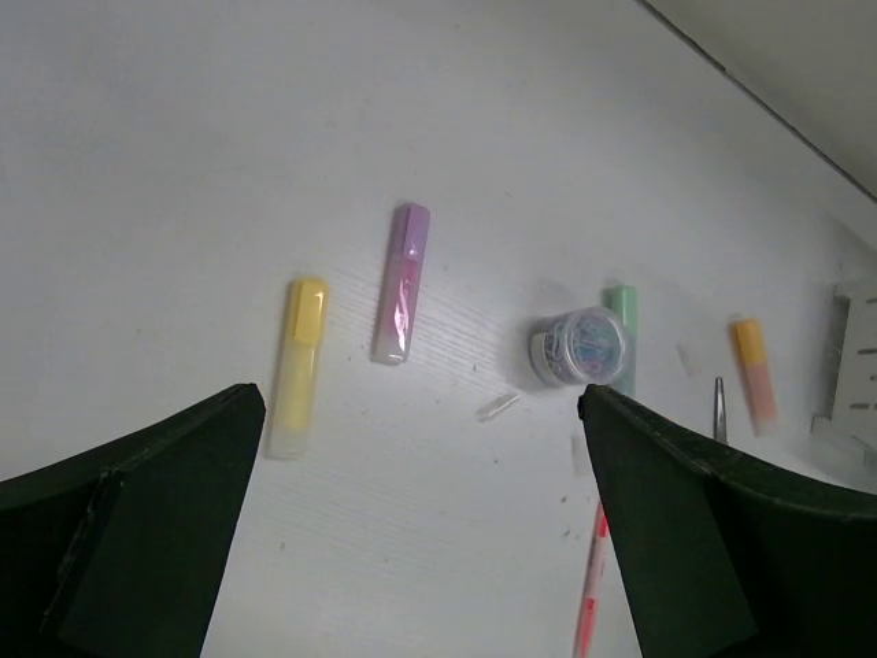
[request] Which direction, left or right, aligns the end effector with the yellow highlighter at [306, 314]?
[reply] Left.
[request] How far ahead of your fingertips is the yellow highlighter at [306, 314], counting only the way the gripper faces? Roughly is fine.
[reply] About 15 centimeters, forward only.
